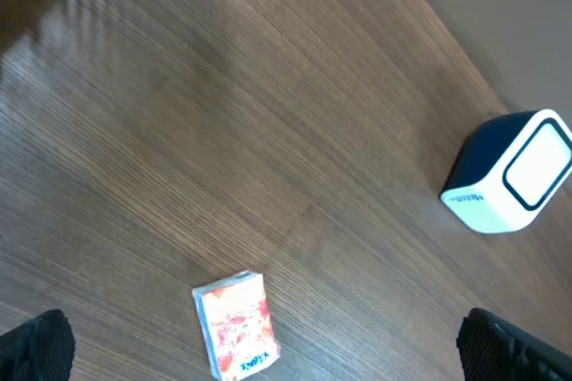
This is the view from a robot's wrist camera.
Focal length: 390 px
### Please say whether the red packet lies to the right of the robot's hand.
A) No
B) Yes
A) No

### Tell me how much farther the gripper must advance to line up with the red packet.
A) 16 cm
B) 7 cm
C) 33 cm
A) 16 cm

